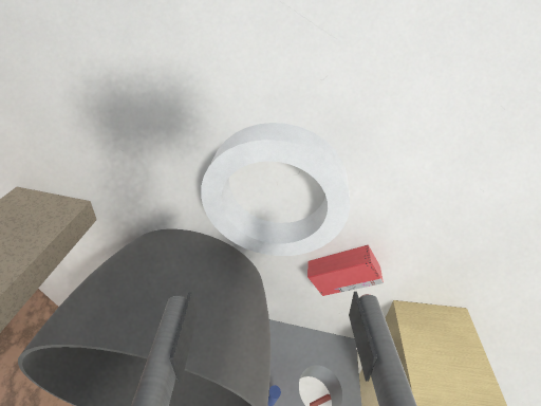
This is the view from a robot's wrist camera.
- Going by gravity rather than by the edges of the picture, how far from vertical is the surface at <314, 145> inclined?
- 1°.
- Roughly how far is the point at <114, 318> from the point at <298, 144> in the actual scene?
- 15.8 centimeters.
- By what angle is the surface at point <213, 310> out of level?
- 84°.
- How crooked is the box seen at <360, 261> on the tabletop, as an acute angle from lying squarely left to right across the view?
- 31°.
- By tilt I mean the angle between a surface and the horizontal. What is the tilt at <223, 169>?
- 0°.
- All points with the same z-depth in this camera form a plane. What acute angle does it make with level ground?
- 40°.
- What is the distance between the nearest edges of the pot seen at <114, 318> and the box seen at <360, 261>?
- 4.5 centimeters.
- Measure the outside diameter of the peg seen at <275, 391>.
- 1.1 centimeters.
